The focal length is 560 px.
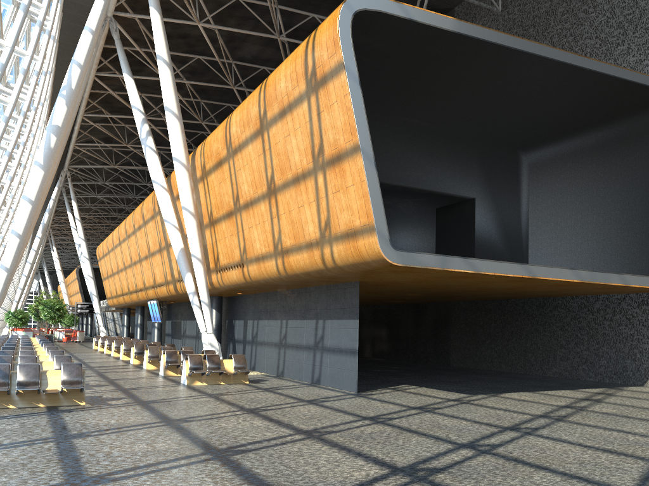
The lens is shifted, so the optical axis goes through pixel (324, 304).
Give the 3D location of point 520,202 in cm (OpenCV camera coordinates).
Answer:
(748, -386, 2137)

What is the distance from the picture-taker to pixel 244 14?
28443 mm

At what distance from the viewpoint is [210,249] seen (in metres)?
20.3

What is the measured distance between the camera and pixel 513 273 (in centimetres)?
1290

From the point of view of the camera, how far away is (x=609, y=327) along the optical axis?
20.1 metres

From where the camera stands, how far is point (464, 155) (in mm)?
20085

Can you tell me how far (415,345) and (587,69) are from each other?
17.8 m

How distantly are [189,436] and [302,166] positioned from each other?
7.08 m

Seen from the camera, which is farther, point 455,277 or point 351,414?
point 455,277

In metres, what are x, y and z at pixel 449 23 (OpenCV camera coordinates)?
(2.74, -6.14, 12.21)

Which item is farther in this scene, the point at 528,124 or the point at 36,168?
the point at 528,124

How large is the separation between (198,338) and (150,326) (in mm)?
12423

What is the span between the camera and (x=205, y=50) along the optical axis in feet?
105

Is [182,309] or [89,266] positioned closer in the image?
[182,309]

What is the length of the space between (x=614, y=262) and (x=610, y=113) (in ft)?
15.6

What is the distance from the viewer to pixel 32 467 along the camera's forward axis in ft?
21.8

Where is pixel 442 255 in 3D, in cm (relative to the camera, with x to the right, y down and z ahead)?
(251, -102, 1192)

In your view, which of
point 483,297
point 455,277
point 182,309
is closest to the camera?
point 455,277

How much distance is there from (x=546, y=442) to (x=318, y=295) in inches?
375

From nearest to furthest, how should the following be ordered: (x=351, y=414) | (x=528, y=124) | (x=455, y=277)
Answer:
1. (x=351, y=414)
2. (x=455, y=277)
3. (x=528, y=124)

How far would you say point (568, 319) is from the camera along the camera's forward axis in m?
21.6

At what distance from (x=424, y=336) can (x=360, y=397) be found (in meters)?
15.7

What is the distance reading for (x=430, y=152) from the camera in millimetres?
19351
